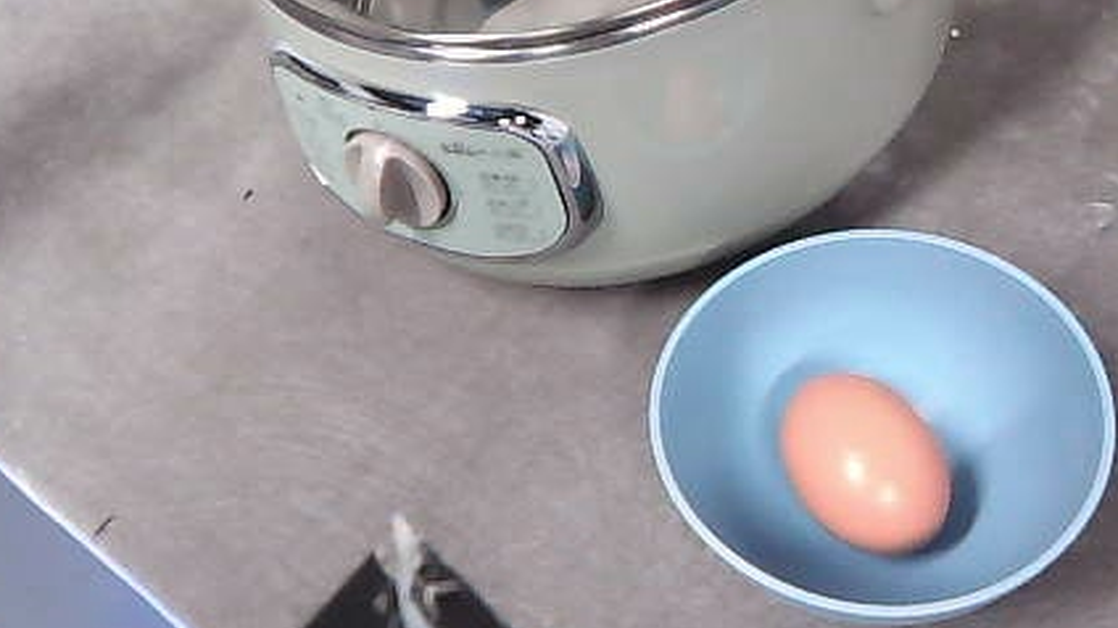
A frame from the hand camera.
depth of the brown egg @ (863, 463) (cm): 34.4
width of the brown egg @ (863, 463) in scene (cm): 5.6
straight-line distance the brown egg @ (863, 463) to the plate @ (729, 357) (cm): 5.2
